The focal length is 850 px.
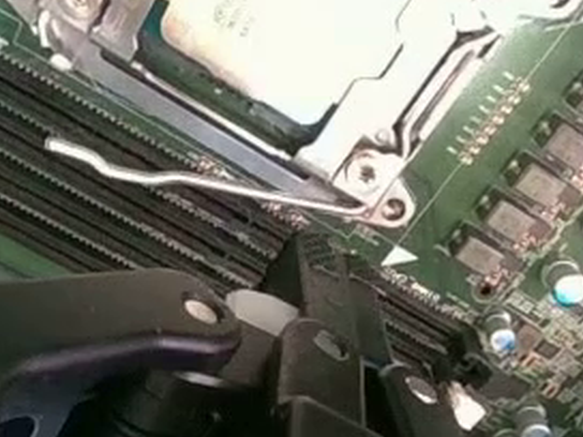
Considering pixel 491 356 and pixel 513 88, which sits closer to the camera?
pixel 513 88

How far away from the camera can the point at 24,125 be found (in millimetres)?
187

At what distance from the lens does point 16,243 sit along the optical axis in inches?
7.93

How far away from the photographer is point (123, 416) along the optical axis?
0.10 m

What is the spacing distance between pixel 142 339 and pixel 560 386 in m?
0.15

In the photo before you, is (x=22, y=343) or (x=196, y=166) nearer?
(x=22, y=343)

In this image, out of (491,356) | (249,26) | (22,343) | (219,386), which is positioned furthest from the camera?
(491,356)

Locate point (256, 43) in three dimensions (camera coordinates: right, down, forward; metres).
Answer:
(-0.007, -0.034, 0.176)

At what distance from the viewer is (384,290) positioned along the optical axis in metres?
0.20

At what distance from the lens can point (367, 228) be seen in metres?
0.20

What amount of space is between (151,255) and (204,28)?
5.6 cm

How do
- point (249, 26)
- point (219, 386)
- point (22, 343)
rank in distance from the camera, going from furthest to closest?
point (249, 26)
point (219, 386)
point (22, 343)

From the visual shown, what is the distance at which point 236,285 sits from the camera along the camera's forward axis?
0.20 m

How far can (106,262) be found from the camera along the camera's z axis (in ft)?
0.67

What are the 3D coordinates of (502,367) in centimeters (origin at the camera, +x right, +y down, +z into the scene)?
(5.4, 3.8, 21.8)

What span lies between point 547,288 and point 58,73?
0.407ft

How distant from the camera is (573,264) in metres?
0.20

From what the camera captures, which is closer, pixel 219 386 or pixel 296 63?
pixel 219 386

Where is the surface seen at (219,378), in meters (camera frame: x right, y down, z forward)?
(-0.009, 0.020, 0.107)

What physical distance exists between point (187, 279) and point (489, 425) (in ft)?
0.45

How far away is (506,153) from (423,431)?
0.10 metres

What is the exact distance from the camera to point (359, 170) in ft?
0.62

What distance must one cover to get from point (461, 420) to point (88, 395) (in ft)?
0.40
